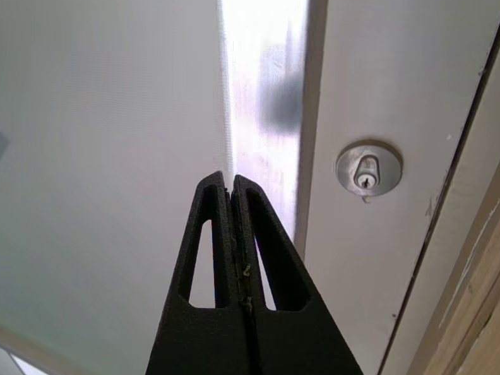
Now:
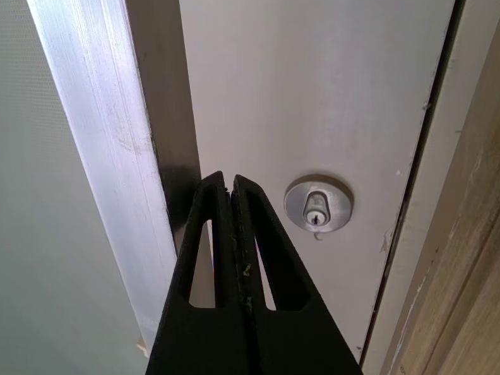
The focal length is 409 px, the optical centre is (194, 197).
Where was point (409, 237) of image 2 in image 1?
[453, 201]
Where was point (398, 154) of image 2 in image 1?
[449, 119]
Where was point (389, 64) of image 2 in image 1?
[448, 31]
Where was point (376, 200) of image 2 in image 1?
[425, 164]
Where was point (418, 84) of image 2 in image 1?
[475, 51]
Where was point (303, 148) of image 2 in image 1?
[359, 113]
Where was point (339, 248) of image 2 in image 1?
[384, 212]
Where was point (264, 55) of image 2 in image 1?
[329, 23]
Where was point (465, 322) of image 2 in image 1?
out of view
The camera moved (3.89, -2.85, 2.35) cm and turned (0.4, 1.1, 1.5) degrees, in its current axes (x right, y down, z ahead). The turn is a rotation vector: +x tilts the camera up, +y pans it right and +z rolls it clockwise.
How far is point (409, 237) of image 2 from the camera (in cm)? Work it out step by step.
Match in image 1: (453, 201)
Lens distortion: small
Without the rotation = (453, 201) rotated by (-0.4, -1.1, -1.5) degrees = (442, 197)
Shift in y = 197 - 237 = -40 px
Pixels from centre = 197 - 197 = 0 px
Depth = (focal length * move down - pixels from centre * move ahead) / shift = (409 * (-2.85) - 0 * 2.35) / (-40) = (-1165.65 - 0) / (-40) = -1165.65 / (-40) = 29.1 cm
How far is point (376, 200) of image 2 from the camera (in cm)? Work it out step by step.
Match in image 1: (425, 164)
Lens distortion: small
Without the rotation = (425, 164) rotated by (-0.4, -1.1, -1.5) degrees = (414, 161)
Shift in y = 161 - 200 = -39 px
Pixels from centre = 161 - 197 = -36 px
Depth = (focal length * move down - pixels from centre * move ahead) / shift = (409 * (-2.85) - (-36) * 2.35) / (-39) = (-1165.65 - (-84.6)) / (-39) = -1081.05 / (-39) = 27.7 cm
